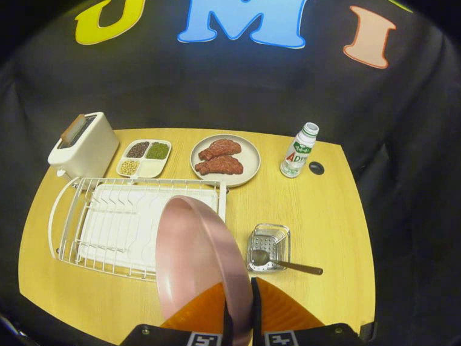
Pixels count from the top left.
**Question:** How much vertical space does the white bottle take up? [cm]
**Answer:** I'd say 19.3 cm.

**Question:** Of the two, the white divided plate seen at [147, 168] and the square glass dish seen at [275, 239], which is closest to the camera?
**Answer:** The square glass dish is closest.

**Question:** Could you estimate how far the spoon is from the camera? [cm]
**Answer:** About 39.3 cm from the camera.

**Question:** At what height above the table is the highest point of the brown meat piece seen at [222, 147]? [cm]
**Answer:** It reaches 2.4 cm.

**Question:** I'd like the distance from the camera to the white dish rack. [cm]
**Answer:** 42.2 cm, roughly.

